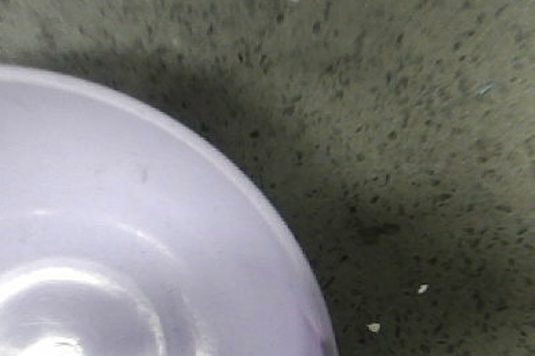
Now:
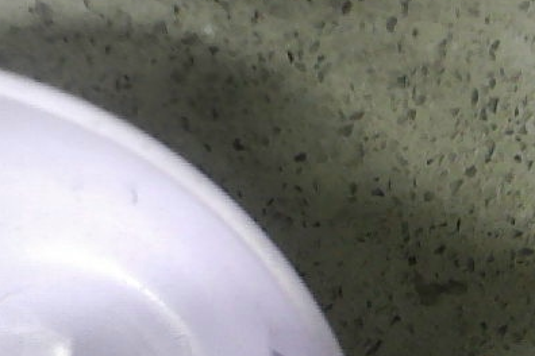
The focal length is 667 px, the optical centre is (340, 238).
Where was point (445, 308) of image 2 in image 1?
[383, 246]
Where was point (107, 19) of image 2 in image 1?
[97, 40]
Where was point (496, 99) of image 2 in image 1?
[406, 78]
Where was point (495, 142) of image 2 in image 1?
[408, 111]
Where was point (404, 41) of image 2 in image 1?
[328, 39]
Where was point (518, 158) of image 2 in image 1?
[428, 122]
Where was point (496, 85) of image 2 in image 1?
[404, 67]
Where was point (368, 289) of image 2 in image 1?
[319, 235]
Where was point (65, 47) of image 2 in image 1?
[67, 64]
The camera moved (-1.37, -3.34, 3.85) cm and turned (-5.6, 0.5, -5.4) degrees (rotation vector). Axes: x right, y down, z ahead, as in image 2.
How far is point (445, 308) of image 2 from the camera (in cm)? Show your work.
Match in image 1: (383, 246)
Lens distortion: small
With the camera's turn undone = (383, 246) rotated by (5.6, -0.5, 5.4) degrees = (379, 185)
Disparity in y = 185 - 308 = -123 px
Pixels from centre = 185 - 238 = -53 px
Depth = (focal length × move down - pixels from centre × move ahead) / disparity = (667 × (-3.34) - (-53) × 3.85) / (-123) = (-2227.78 - (-204.05)) / (-123) = -2023.73 / (-123) = 16.5 cm
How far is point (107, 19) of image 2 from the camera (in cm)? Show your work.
Match in image 1: (97, 40)
Lens distortion: small
With the camera's turn undone = (97, 40) rotated by (5.6, -0.5, 5.4) degrees = (105, -58)
Disparity in y = -58 - 19 = -77 px
Pixels from centre = -58 - 238 = -296 px
Depth = (focal length × move down - pixels from centre × move ahead) / disparity = (667 × (-3.34) - (-296) × 3.85) / (-77) = (-2227.78 - (-1139.6)) / (-77) = -1088.18 / (-77) = 14.1 cm
